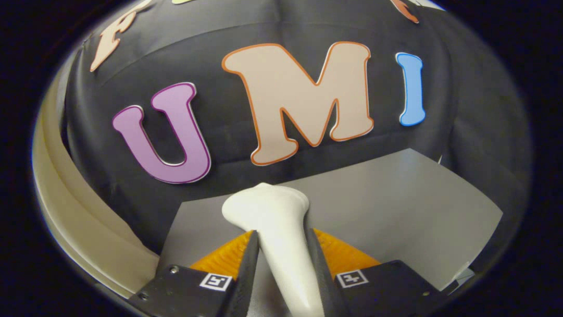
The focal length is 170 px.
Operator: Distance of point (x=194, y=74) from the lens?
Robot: 0.289 metres
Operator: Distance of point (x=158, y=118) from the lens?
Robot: 0.321 metres
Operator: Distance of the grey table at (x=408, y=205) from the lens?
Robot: 0.190 metres
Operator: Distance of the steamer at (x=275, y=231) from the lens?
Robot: 0.141 metres
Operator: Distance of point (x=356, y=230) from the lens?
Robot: 0.178 metres
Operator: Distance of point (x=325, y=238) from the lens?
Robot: 0.118 metres
